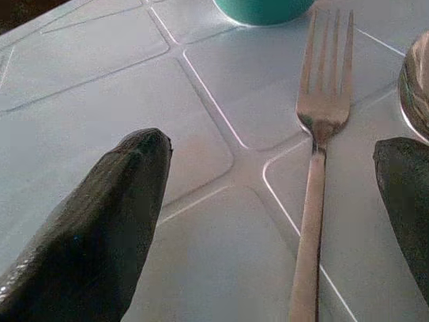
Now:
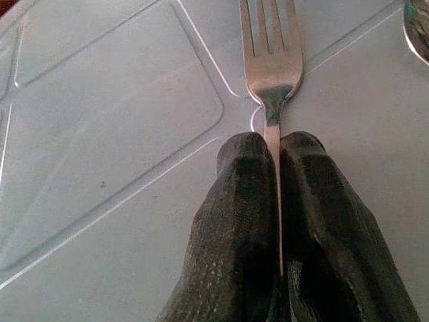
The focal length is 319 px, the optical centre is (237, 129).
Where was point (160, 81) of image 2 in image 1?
[165, 126]
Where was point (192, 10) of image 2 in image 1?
[198, 67]
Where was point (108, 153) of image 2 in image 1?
hidden
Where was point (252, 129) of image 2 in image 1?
[265, 181]
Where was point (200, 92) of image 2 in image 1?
[209, 141]
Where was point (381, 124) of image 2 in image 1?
hidden
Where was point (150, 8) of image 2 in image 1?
[154, 59]
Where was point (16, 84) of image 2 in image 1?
out of view
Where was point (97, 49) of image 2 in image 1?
[95, 88]
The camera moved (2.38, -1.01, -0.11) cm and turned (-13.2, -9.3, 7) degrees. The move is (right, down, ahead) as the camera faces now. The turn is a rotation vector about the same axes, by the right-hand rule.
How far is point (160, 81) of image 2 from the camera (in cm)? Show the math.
In image 1: (165, 126)
Lens distortion: small
With the camera's turn undone = (165, 126) rotated by (13.2, 9.3, -7) degrees = (213, 58)
Shift in x = 213 - 160 = 53 px
Pixels from centre = 213 - 237 = -24 px
Depth = (focal length * move right - pixels from centre * move ahead) / shift = (319 * 2.38 - (-24) * (-0.11)) / 53 = (759.22 - 2.64) / 53 = 756.58 / 53 = 14.3 cm
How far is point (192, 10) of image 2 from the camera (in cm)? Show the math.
In image 1: (198, 67)
Lens distortion: small
With the camera's turn undone = (198, 67) rotated by (13.2, 9.3, -7) degrees = (237, -11)
Shift in x = 237 - 192 = 45 px
Pixels from centre = 237 - 237 = 0 px
Depth = (focal length * move right - pixels from centre * move ahead) / shift = (319 * 2.38 - 0 * (-0.11)) / 45 = (759.22 - 0) / 45 = 759.22 / 45 = 16.9 cm
